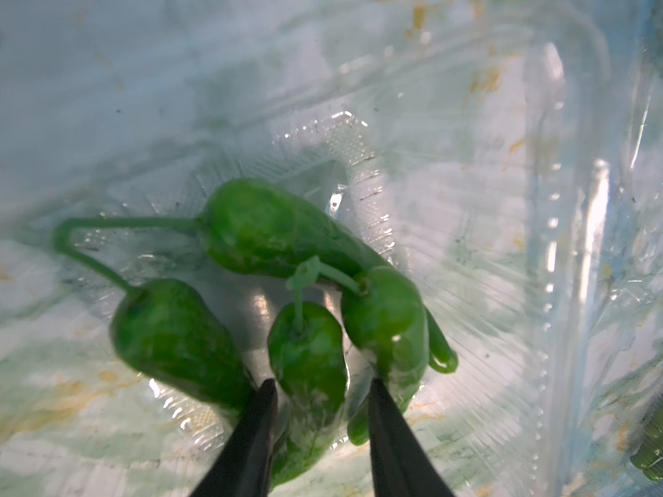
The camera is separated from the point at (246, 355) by 4.2 in.
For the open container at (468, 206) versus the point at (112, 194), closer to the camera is the point at (112, 194).
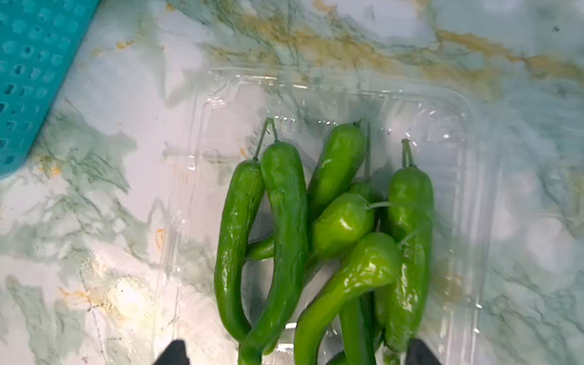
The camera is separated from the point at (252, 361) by 8.1 in.
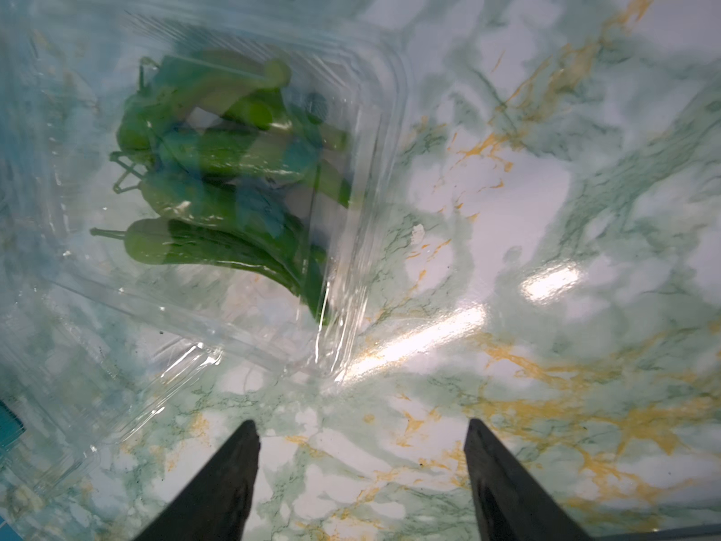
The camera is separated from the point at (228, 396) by 9.3 in.
